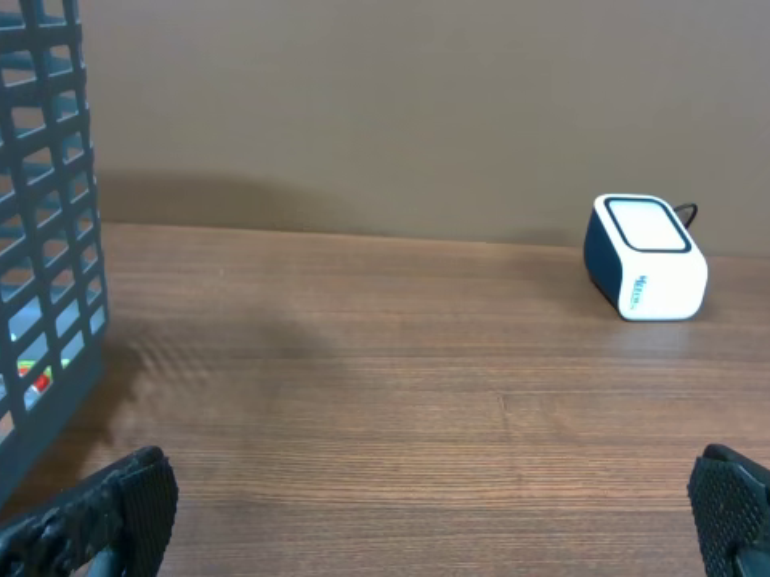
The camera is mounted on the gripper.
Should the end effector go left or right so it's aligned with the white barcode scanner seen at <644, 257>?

Right, no doubt.

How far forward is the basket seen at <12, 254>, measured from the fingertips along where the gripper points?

Around 16.1 centimetres forward.

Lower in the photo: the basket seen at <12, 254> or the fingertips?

The fingertips are lower in the photo.

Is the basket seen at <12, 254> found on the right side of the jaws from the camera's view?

No.

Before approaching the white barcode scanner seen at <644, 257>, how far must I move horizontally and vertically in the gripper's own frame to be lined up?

Shift 19.2 centimetres right and 11.2 centimetres down.

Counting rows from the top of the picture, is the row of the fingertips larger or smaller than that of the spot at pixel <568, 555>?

The row number is smaller for the fingertips.

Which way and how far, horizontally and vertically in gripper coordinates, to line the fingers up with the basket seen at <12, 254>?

It's 20.6 centimetres left and 2.2 centimetres down in the gripper's frame.

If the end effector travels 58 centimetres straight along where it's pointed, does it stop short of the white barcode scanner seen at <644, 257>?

No.

